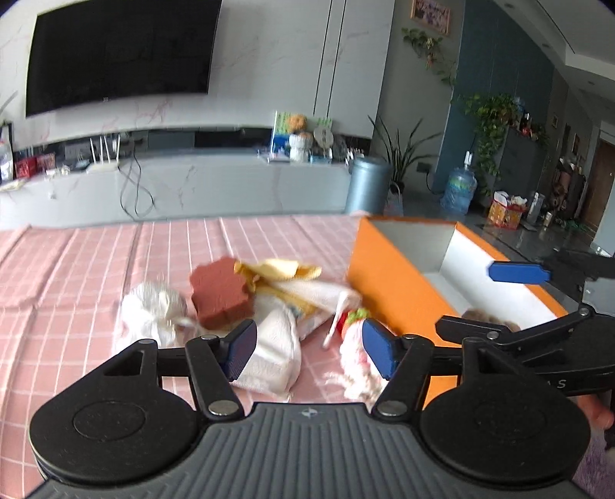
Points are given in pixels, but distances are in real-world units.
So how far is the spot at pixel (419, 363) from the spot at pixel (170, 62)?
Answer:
Roughly 67.4 in.
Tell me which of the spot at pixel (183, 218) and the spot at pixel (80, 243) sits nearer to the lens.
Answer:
The spot at pixel (80, 243).
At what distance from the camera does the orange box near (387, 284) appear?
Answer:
Roughly 13.2 in.
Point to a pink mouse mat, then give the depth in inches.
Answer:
Not found.
